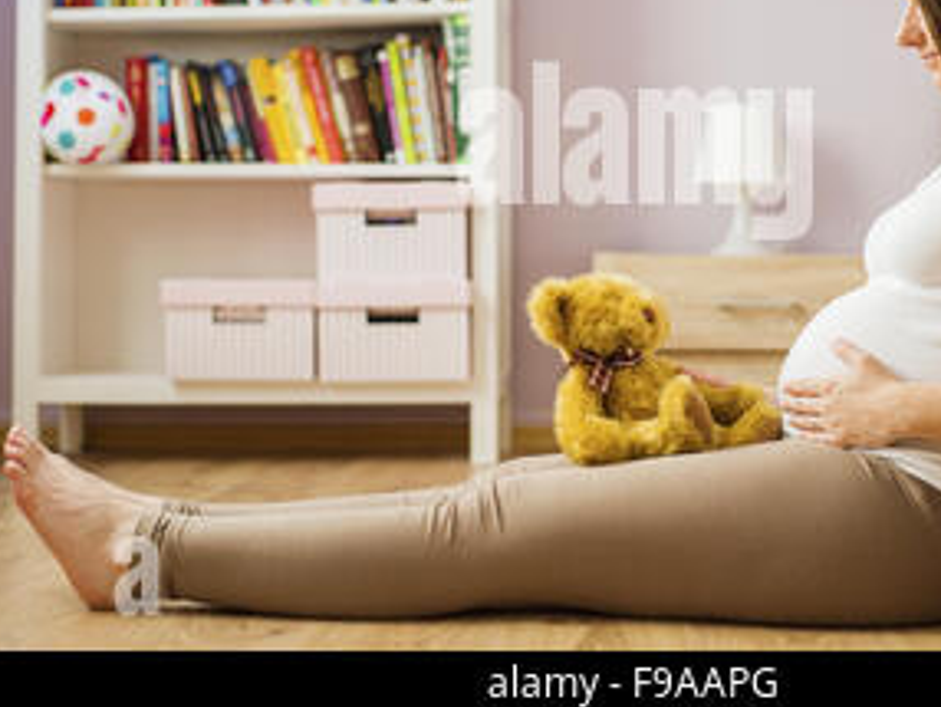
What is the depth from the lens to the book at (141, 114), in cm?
279.8
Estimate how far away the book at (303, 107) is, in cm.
277.7
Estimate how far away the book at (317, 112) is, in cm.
277.5
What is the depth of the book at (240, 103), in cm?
278.5
